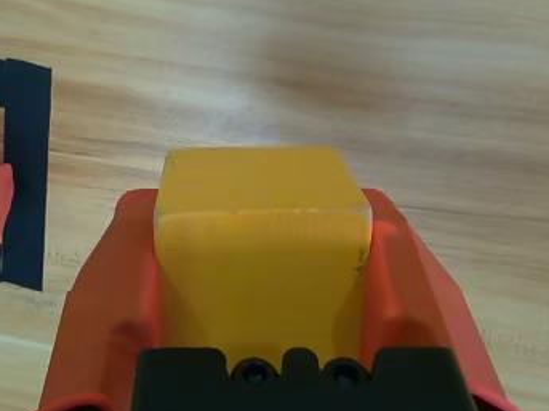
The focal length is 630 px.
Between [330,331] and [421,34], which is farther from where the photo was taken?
[421,34]

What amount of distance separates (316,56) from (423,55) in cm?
3.9

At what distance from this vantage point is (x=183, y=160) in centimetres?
13.4

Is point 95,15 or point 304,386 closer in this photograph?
point 304,386

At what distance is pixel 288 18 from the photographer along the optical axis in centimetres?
23.0

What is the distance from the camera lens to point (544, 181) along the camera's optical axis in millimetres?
245

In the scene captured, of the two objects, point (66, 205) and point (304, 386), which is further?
point (66, 205)

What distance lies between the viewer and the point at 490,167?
0.801ft

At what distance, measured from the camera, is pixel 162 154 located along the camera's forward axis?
0.828 feet

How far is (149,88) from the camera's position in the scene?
0.243 m

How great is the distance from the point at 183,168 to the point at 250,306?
32 millimetres

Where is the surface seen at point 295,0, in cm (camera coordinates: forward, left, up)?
(22.8, -0.7, 7.5)

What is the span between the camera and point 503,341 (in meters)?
0.269

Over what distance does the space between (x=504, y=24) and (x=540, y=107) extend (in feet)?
0.110

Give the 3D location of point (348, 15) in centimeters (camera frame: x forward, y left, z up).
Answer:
(22.9, -2.7, 7.0)

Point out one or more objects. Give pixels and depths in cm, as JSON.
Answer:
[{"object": "yellow cube", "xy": [261, 235], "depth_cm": 11.6}]

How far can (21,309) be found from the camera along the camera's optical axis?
0.284 m

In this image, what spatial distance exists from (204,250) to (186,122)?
0.139 metres
